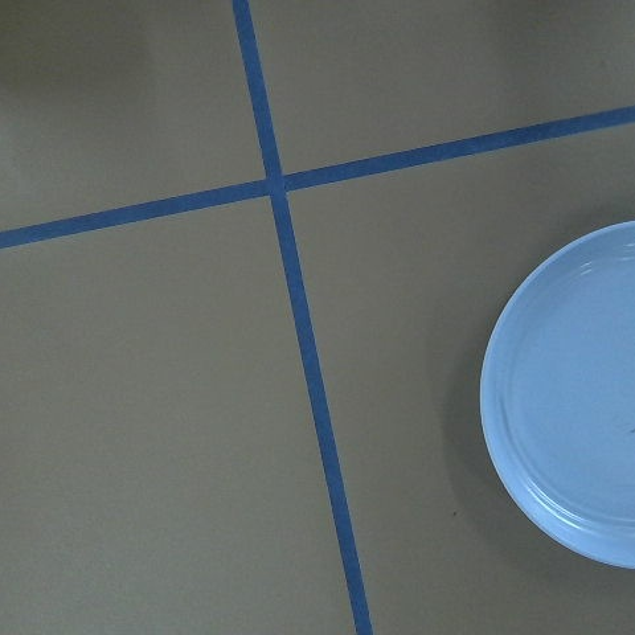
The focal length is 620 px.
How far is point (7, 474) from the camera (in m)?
0.355
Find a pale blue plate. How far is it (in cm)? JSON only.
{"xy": [621, 373], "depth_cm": 36.1}
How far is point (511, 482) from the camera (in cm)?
35.1
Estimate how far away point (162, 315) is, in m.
0.356
